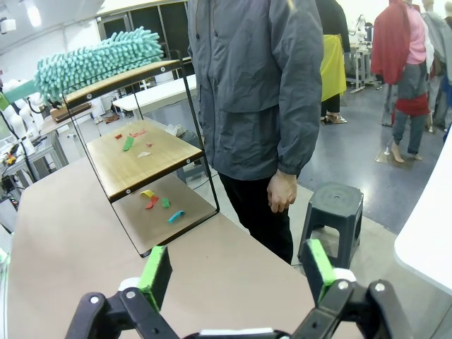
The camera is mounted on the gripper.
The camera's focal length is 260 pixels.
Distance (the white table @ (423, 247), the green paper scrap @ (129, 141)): 0.716 m
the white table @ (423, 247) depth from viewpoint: 0.368 m
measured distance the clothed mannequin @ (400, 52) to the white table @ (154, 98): 1.937 m
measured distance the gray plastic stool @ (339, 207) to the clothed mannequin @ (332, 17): 2.189 m
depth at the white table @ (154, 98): 1.854 m
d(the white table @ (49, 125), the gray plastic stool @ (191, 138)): 1.442 m
